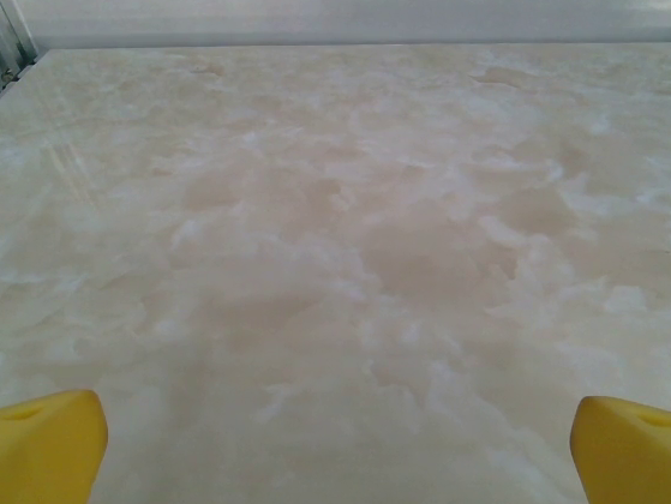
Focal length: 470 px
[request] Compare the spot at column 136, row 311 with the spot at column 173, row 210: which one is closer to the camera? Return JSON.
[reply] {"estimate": "spot at column 136, row 311"}
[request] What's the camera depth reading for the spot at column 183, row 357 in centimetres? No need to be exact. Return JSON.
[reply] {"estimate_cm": 19}
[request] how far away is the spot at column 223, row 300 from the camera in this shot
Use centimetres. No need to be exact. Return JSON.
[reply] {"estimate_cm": 21}
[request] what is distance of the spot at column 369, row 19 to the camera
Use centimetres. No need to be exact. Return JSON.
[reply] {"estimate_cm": 41}
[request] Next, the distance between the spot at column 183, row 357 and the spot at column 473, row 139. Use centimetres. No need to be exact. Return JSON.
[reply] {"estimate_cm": 21}
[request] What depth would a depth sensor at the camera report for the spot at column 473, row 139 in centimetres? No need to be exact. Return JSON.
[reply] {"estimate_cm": 29}
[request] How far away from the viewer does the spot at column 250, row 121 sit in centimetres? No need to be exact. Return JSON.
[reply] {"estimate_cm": 31}
